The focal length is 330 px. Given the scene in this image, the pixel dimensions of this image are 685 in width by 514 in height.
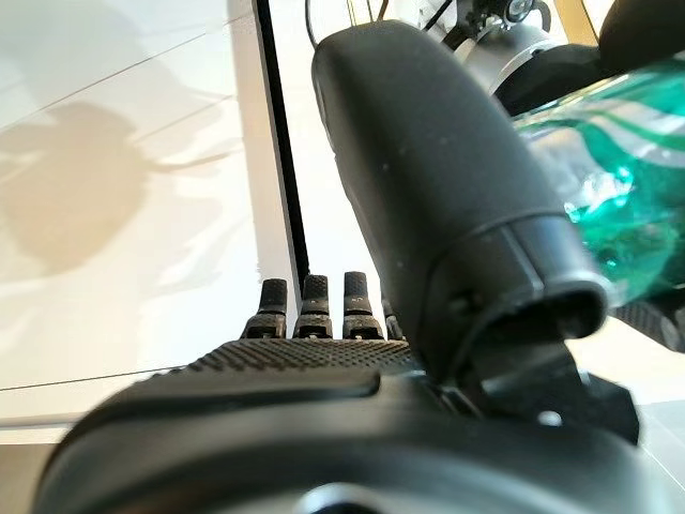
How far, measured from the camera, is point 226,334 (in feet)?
1.204

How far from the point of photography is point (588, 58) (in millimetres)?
152

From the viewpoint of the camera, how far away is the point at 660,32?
0.351 feet

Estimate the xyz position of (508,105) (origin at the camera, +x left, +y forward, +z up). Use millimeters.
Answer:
(-91, 174, 78)

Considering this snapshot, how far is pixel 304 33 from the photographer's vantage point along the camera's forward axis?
36.1 cm

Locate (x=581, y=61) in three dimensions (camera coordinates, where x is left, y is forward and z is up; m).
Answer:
(-0.115, 0.153, 0.090)

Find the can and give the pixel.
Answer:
[632,205]

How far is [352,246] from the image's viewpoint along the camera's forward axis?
0.319m

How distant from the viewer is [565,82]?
157mm

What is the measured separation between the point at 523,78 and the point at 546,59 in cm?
1.2

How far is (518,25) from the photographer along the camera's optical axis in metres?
0.164

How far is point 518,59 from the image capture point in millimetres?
165
